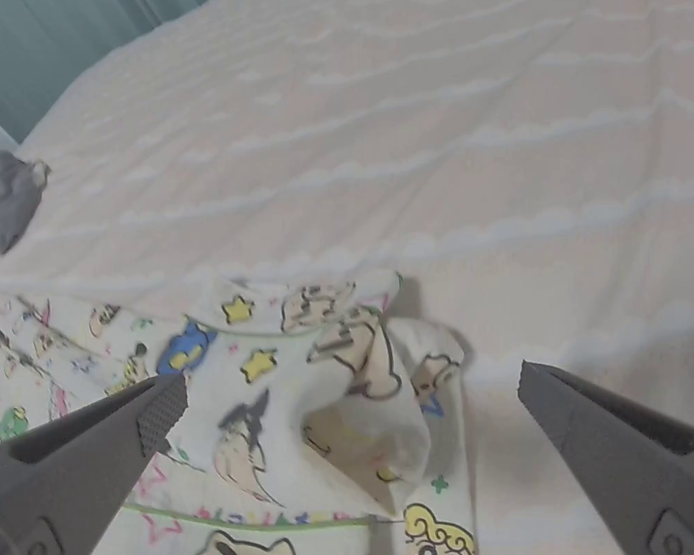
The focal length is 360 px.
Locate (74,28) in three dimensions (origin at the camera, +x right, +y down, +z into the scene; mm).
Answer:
(-1348, -1130, 1183)

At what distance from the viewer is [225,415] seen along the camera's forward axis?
17.8 cm

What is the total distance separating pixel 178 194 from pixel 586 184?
36.1 centimetres

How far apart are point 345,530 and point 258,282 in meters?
0.161

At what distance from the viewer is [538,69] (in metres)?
0.244

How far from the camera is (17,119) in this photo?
1664mm

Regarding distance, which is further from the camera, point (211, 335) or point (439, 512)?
point (211, 335)

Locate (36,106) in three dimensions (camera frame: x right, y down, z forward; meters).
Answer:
(-1.937, -0.947, 1.588)

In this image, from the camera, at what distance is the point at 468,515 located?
14.9 cm

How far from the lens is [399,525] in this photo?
0.158 m

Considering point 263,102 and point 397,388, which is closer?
point 397,388

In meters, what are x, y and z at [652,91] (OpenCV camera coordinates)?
(0.237, -0.128, 0.195)

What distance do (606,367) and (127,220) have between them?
43.4cm

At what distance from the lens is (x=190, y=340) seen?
22.5 cm

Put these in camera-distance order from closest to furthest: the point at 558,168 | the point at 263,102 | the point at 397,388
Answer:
the point at 397,388, the point at 558,168, the point at 263,102

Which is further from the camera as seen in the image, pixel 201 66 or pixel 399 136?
pixel 201 66

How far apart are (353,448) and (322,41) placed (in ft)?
1.515

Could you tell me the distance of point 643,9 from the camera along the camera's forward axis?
0.236m

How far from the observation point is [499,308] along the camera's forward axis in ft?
0.604

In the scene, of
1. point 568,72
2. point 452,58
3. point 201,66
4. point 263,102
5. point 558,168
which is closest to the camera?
point 558,168

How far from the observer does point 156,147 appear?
419mm

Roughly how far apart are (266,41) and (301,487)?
1.949 feet

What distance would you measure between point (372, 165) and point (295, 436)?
0.198 m
